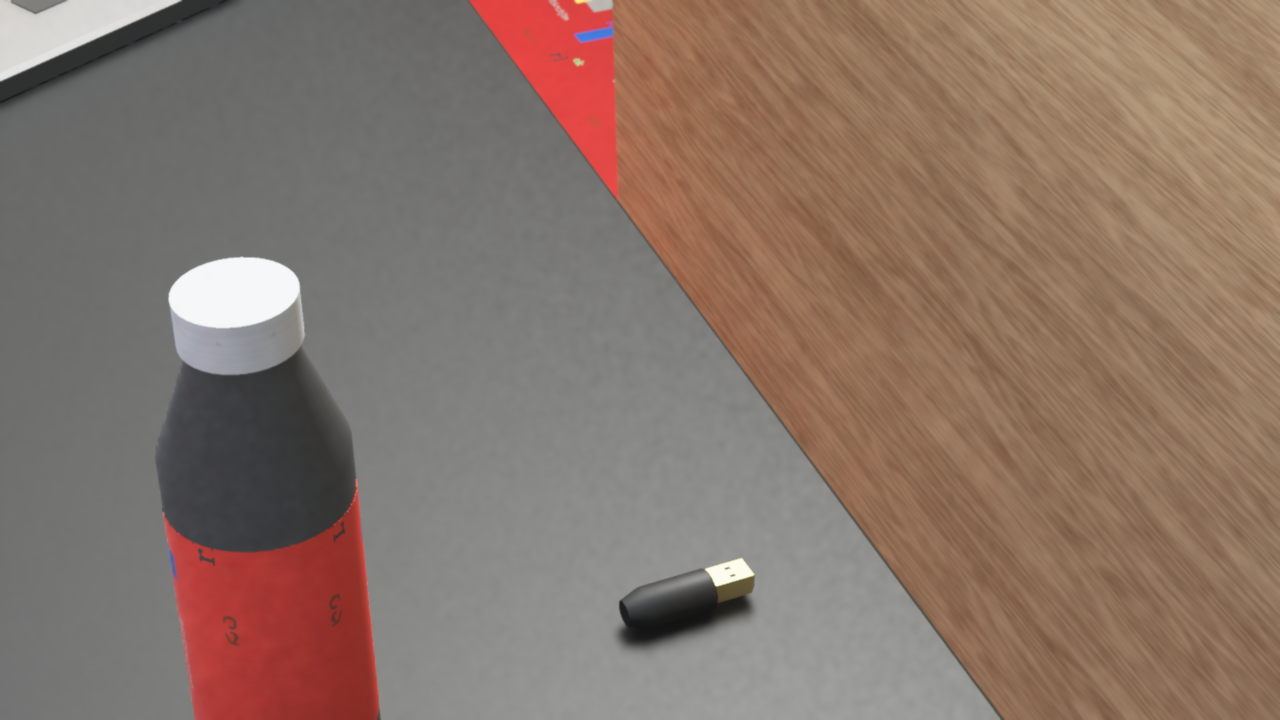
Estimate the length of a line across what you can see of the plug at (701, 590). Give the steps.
Actual size ≈ 4.0 cm
Endpoints: (620, 614), (753, 575)
Size in pixels = sqrt((753 - 620)^2 + (614 - 575)^2) = 139 px
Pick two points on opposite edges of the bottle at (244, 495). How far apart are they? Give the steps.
Actual size ≈ 4.6 cm
Endpoints: (162, 504), (356, 483)
Size in pixels = sqrt((356 - 162)^2 + (504 - 483)^2) = 195 px
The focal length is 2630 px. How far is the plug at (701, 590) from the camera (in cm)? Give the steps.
Distance = focal length * actual size / size in pixels = 2630 * 4.0 / 139 = 75.7 cm
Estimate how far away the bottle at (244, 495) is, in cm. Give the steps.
Distance = focal length * actual size / size in pixels = 2630 * 4.6 / 195 = 62.0 cm
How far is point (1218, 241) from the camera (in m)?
1.005
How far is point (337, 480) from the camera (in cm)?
62.7
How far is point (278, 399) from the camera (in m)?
0.612
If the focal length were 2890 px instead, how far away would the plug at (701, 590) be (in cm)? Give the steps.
Distance = focal length * actual size / size in pixels = 2890 * 4.0 / 139 = 83.2 cm
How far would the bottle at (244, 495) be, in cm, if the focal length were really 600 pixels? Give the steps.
Distance = focal length * actual size / size in pixels = 600 * 4.6 / 195 = 14.2 cm
